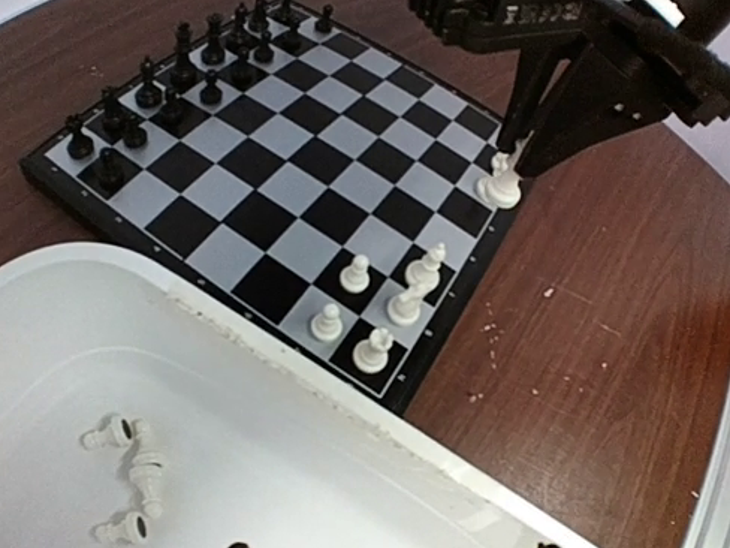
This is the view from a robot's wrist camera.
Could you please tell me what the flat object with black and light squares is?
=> A chessboard
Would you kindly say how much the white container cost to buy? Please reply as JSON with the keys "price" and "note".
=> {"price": null, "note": "The price can't be told from the photo."}
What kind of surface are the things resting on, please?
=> A brown wood-look tabletop
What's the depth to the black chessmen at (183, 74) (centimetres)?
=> 32.9 centimeters
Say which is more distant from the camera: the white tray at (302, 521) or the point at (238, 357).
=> the white tray at (302, 521)
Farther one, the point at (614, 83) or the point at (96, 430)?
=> the point at (96, 430)
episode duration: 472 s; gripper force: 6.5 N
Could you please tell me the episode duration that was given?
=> The episode duration given is 472 s.
